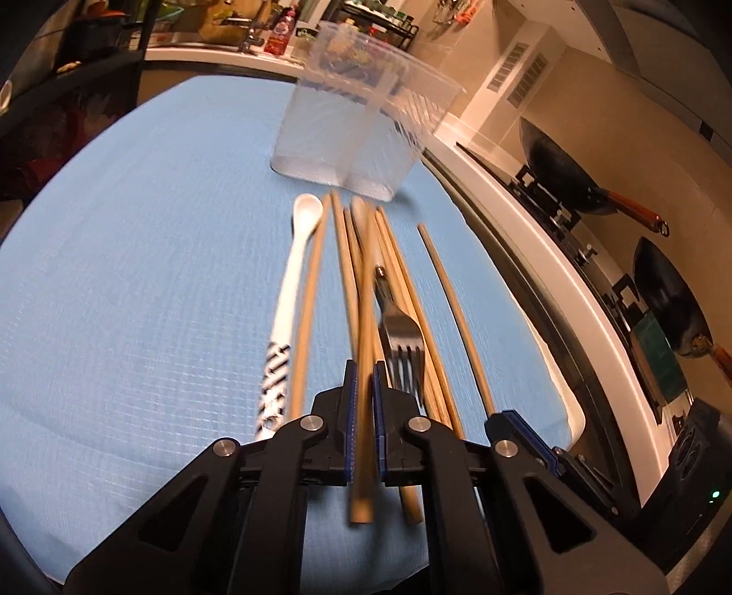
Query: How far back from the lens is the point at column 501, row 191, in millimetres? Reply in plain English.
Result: That's 429 millimetres.
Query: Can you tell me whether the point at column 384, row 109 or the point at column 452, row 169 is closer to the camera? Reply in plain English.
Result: The point at column 384, row 109 is nearer the lens.
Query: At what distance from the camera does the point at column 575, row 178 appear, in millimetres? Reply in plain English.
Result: Maybe 433 millimetres.
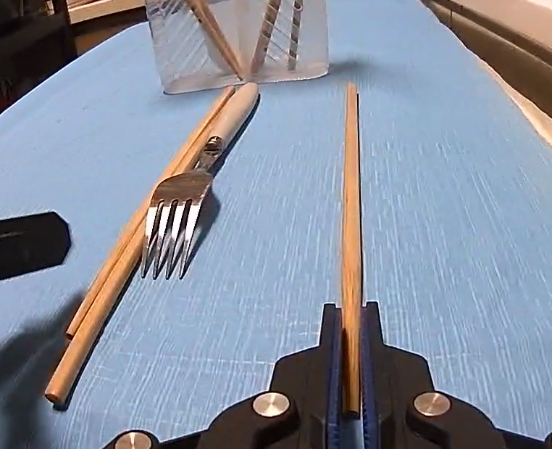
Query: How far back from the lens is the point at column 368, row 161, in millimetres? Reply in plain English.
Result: That's 214 millimetres.
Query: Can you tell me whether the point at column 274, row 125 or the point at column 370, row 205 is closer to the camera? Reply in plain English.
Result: The point at column 370, row 205 is nearer the lens.
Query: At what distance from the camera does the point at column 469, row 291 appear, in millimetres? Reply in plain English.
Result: Maybe 135 millimetres.
